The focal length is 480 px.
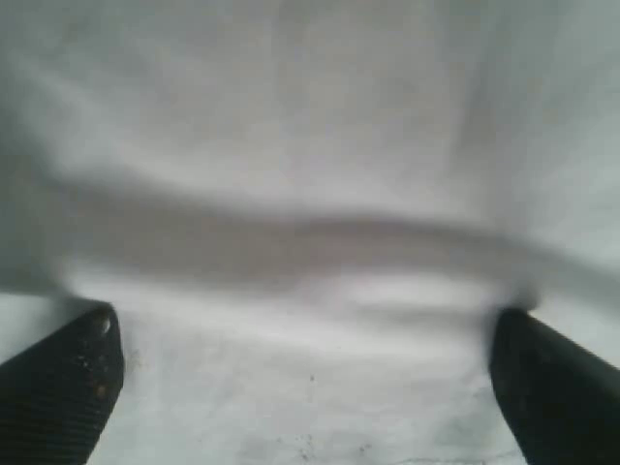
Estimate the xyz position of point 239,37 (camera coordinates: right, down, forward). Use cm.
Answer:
(-1.4, -3.5, 9.6)

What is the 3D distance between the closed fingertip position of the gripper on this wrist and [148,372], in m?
0.041

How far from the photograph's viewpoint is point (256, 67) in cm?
9.8

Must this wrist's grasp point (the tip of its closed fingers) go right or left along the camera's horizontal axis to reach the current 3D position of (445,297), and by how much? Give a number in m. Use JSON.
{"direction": "right", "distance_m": 0.033}

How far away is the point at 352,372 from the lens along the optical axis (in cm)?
12.1

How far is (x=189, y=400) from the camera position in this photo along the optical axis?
12.5cm

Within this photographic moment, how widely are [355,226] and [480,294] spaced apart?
0.113 ft

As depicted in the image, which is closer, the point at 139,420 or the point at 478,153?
the point at 478,153

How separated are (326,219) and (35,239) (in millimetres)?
67

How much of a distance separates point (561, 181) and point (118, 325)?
0.108 meters

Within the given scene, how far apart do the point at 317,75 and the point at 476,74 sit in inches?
1.26

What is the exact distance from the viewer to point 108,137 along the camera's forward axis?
103 millimetres

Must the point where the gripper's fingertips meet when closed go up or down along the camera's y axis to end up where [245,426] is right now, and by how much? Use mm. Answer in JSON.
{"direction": "down", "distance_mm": 24}

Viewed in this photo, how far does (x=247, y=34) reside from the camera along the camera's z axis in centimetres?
9.6

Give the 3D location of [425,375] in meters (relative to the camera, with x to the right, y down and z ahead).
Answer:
(0.030, 0.041, 0.121)

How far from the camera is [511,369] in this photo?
0.369 feet

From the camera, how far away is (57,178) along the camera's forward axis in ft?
0.348

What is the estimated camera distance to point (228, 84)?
0.324 feet

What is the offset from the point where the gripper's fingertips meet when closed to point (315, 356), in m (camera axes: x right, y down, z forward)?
(0.002, 0.004, 0.000)

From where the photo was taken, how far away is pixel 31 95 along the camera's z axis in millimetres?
100

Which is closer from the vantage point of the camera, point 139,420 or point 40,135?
point 40,135

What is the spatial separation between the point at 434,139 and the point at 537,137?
21 mm

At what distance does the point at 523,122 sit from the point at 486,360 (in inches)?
2.31

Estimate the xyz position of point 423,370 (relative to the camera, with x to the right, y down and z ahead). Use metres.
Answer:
(0.029, 0.039, 0.121)

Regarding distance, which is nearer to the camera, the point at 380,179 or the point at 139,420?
the point at 380,179
